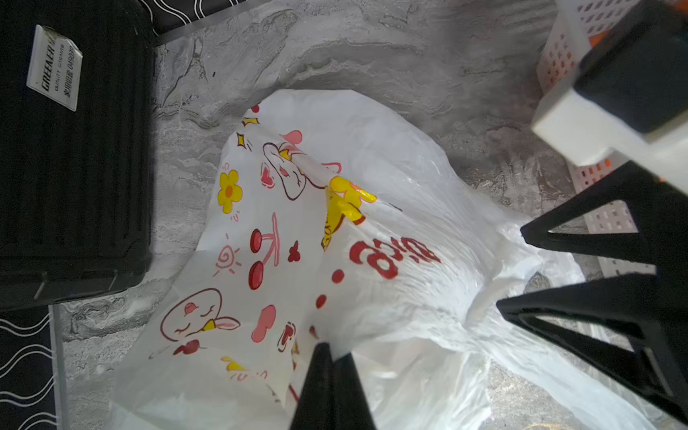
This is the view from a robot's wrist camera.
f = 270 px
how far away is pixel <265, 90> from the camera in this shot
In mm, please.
366 millimetres
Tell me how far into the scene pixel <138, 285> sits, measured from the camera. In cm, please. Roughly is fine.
34 centimetres
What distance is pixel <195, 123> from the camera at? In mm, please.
365 millimetres
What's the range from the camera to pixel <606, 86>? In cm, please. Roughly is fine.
10 centimetres
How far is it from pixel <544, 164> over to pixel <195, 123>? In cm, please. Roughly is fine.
45 centimetres
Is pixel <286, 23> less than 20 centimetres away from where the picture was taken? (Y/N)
N
